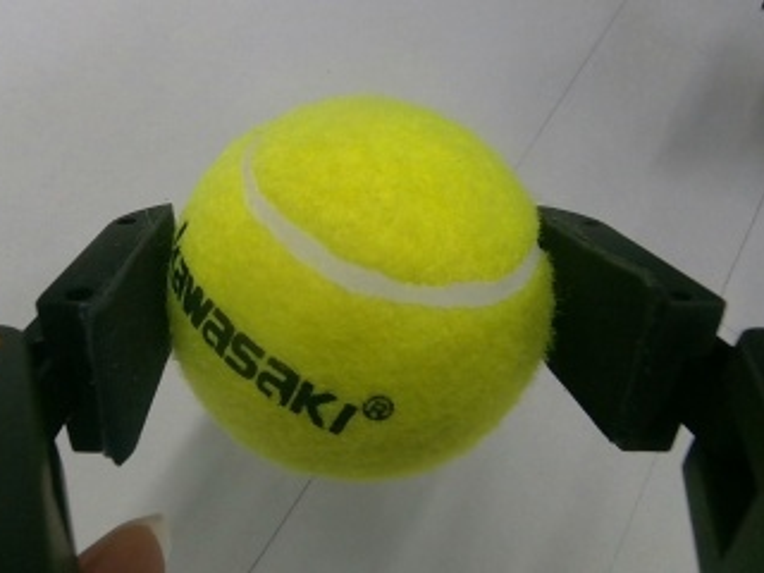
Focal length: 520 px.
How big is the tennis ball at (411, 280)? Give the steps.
Actual size ≈ 7.0 cm
Opposite edges: (169, 315), (547, 261)
Size in the image = √((547 − 169)² + (315 − 261)²) = 382 px
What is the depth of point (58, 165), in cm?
17.7
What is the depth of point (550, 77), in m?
0.23
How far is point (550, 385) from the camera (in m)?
0.18
